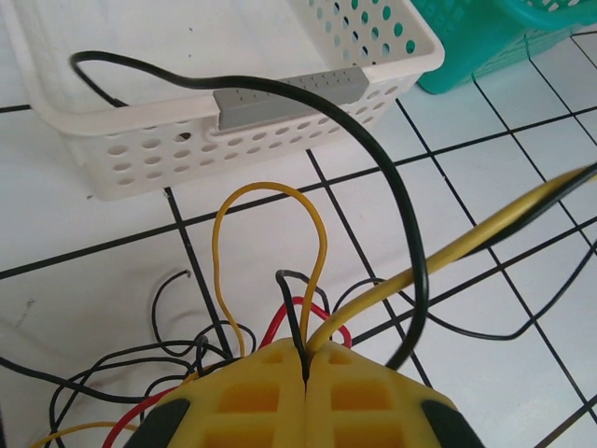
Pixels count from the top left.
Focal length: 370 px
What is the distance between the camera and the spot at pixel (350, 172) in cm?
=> about 26.3 centimetres
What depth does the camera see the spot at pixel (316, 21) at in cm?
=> about 29.5 centimetres
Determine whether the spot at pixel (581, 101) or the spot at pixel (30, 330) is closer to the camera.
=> the spot at pixel (30, 330)
